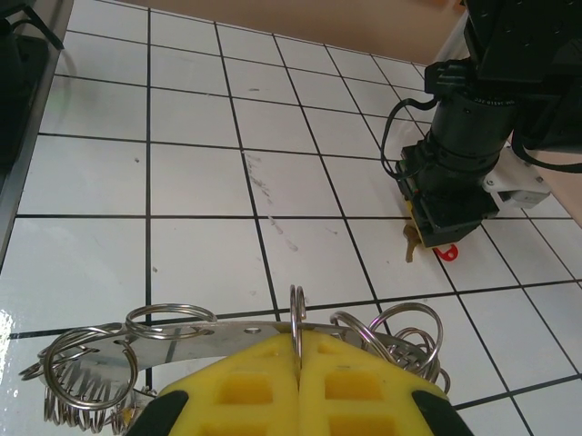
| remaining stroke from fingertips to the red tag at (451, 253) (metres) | 0.28 |
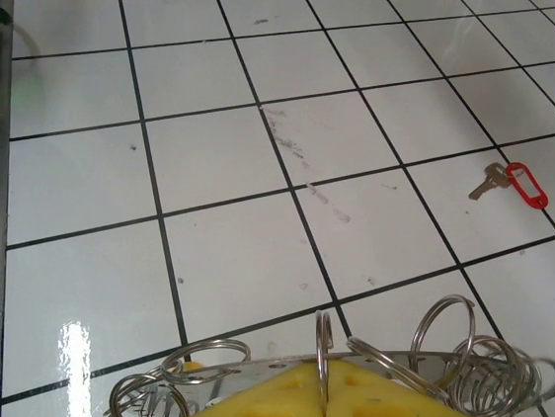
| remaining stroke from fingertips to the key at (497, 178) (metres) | 0.26 |
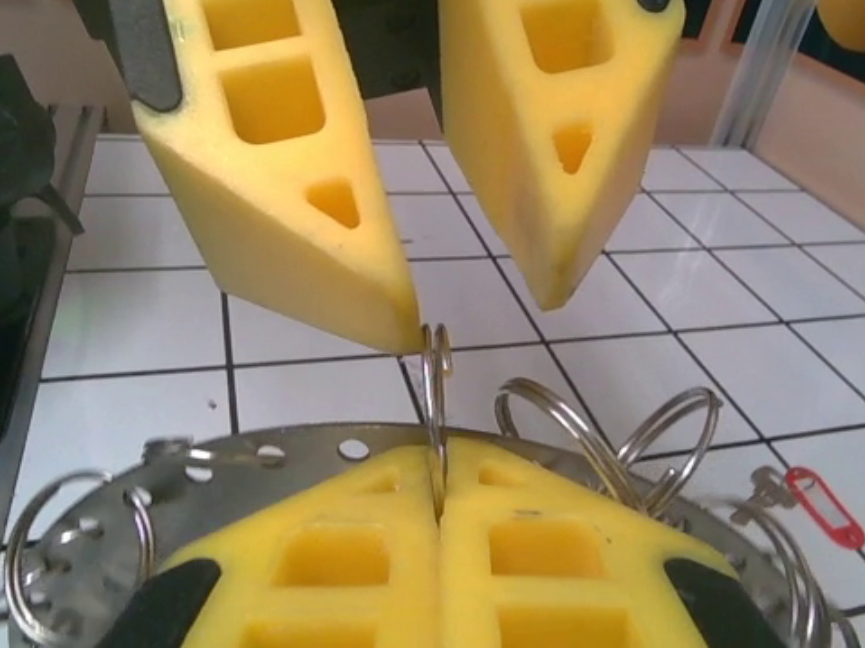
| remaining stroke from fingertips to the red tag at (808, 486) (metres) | 0.22 |
